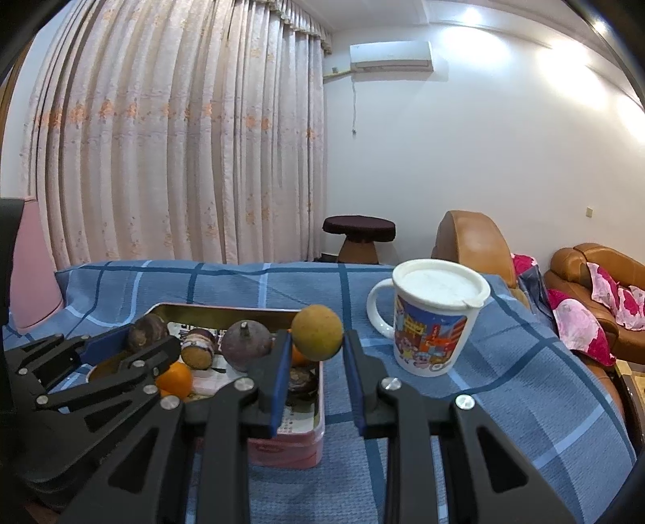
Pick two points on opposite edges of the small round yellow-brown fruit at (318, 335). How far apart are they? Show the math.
Real span ≈ 2.8 cm
Edges: (311, 304), (324, 360)
Apparent span = √((324 - 311)² + (360 - 304)²) = 57 px
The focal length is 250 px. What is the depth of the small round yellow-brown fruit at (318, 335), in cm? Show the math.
Distance = focal length × real span / apparent span = 250 × 2.8 / 57 = 12.3 cm
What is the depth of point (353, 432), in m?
0.164
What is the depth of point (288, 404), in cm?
18.9
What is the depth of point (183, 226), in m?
1.230
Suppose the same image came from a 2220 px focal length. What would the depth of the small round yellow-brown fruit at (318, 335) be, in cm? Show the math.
Distance = focal length × real span / apparent span = 2220 × 2.8 / 57 = 109.1 cm
